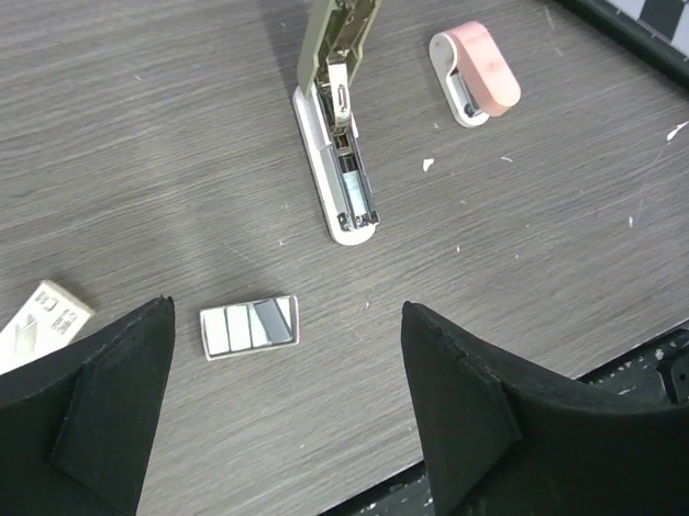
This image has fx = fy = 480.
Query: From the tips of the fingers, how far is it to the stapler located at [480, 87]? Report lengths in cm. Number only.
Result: 22.6
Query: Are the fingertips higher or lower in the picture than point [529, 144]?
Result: lower
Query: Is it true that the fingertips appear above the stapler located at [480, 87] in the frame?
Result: no
